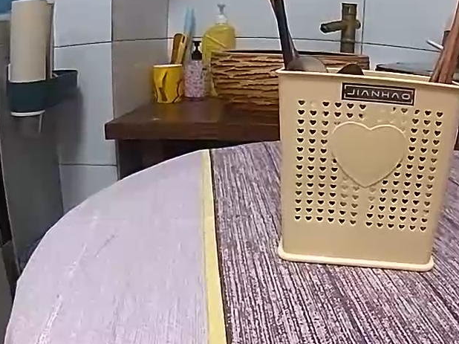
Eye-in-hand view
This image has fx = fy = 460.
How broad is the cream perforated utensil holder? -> Around 13.0 cm.
